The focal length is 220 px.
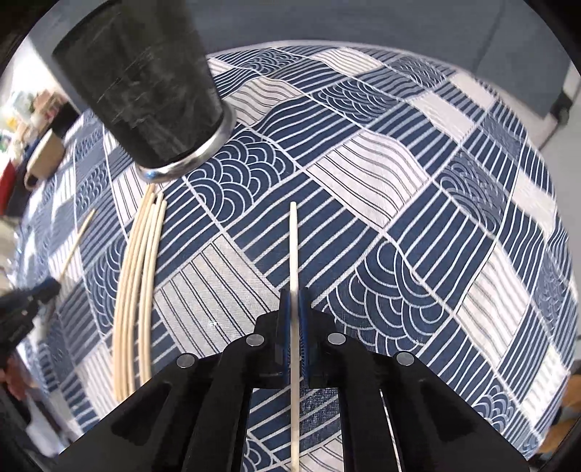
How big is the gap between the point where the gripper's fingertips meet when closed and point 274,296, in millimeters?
11

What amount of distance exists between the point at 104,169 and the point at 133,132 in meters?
0.148

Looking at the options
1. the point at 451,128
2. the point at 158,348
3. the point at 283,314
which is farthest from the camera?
the point at 451,128

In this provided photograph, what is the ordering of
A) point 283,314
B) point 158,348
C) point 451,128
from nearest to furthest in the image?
point 283,314 < point 158,348 < point 451,128

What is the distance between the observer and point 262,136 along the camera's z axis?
17.7 cm

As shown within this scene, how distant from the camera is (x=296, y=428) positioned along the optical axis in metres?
0.098

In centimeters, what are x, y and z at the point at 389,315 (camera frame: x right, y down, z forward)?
(6.0, 4.4, 11.9)

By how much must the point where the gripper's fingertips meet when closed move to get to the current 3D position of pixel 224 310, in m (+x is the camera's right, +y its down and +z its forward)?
(-0.042, 0.006, 0.001)

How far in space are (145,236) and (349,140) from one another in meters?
0.183

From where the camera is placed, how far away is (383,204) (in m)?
0.143

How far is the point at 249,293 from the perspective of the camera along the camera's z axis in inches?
5.21

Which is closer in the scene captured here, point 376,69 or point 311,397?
point 311,397

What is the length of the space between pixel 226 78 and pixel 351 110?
177 mm

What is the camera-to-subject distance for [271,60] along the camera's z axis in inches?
9.20

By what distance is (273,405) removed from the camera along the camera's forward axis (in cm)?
10.7

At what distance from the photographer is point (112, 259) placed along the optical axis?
0.497ft

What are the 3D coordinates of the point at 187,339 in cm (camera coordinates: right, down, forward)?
(-6.7, 6.4, 12.4)

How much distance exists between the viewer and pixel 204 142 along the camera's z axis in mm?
167

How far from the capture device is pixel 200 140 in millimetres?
162

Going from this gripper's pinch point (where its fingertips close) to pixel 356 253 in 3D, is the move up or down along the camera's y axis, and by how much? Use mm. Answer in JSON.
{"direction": "up", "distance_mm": 29}

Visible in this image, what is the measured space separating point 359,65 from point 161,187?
0.283 metres

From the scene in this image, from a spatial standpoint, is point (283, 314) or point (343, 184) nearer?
point (283, 314)

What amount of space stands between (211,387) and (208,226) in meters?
0.117

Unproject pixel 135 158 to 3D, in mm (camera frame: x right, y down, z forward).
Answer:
(-137, -74, 154)

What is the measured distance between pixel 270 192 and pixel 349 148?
0.240 ft

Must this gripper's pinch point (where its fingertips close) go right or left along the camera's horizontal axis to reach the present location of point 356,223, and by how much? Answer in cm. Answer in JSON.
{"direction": "right", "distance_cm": 4.2}
